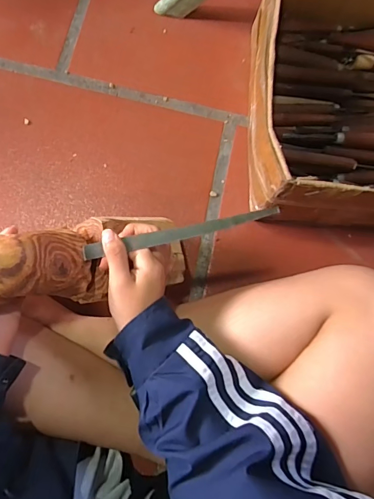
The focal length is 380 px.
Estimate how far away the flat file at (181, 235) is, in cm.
37.5
